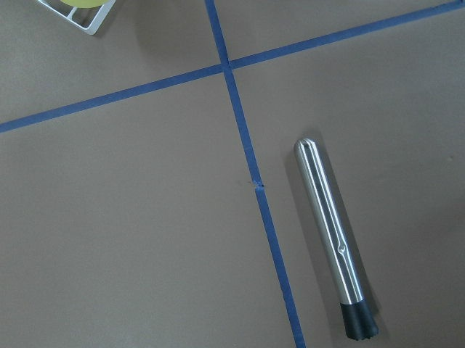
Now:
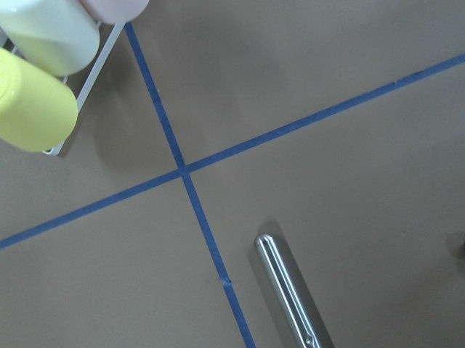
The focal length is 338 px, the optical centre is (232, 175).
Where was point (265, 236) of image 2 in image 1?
[307, 140]
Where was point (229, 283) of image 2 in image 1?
[262, 188]
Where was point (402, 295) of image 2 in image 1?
[439, 219]
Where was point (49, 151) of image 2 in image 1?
[86, 27]
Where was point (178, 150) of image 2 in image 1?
[223, 44]
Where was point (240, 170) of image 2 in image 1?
[286, 72]
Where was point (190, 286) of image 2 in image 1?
[221, 186]
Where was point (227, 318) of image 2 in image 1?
[255, 223]
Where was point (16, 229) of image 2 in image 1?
[42, 107]
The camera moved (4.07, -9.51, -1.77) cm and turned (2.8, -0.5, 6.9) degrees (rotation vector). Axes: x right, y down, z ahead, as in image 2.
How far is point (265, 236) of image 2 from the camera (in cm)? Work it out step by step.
In image 1: (307, 140)
Lens distortion: small
With the camera's turn undone = (307, 140) rotated by (-2.8, 0.5, -6.9) degrees = (306, 148)
Disparity in y = 148 - 236 = -88 px
Pixels from centre = 148 - 175 = -27 px
Depth = (focal length * move down - pixels from centre * move ahead) / disparity = (338 * (-9.51) - (-27) * (-1.77)) / (-88) = (-3214.38 - 47.79) / (-88) = -3262.17 / (-88) = 37.1 cm
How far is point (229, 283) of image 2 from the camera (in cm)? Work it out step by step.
In image 1: (262, 188)
Lens distortion: small
With the camera's turn undone = (262, 188) rotated by (-2.8, 0.5, -6.9) degrees = (267, 201)
Disparity in y = 201 - 283 = -82 px
Pixels from centre = 201 - 175 = 26 px
Depth = (focal length * move down - pixels from centre * move ahead) / disparity = (338 * (-9.51) - 26 * (-1.77)) / (-82) = (-3214.38 - (-46.02)) / (-82) = -3168.36 / (-82) = 38.6 cm
